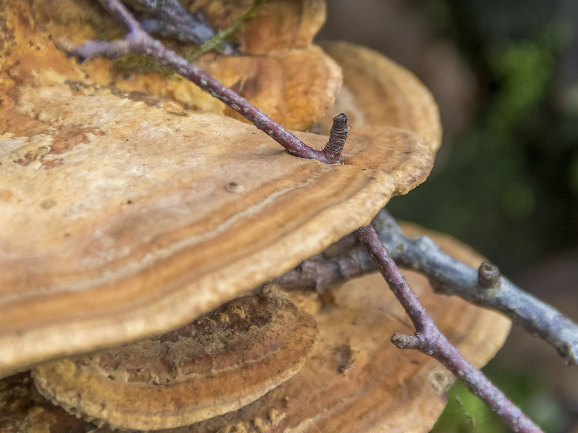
Prompt: Of the bracket fungus at pixel [187, 366] and the shelf fungus cap at pixel [372, 360], which lies nearer to the camera?
Response: bracket fungus

Prompt: What's farther from the viewpoint: the small side branch at pixel [336, 139] or point [309, 300]?
Response: point [309, 300]

Prompt: If you measured straight from the bracket fungus at pixel [187, 366] to the small side branch at pixel [336, 139] with a ruler, what would you get in m? Roughly is fine.
Response: 0.05

Prompt: Is point [145, 171] less than 0.3 meters away from where the picture was taken? True or false?
Response: true

Prompt: Depth reading at point [49, 313] in m? Roughly is fine.
Response: 0.11

Prompt: Taking depth into account, what's the distance between the shelf fungus cap at pixel [372, 360] and point [145, 171] in m? Roughly is fine.
Response: 0.07

Prompt: What's the length of the vector from point [49, 313] to point [309, 300] in m? Roughly is fine.
Response: 0.07

Prompt: please estimate depth for point [366, 200]
(Unit: m) Roughly is fine.
Response: 0.12

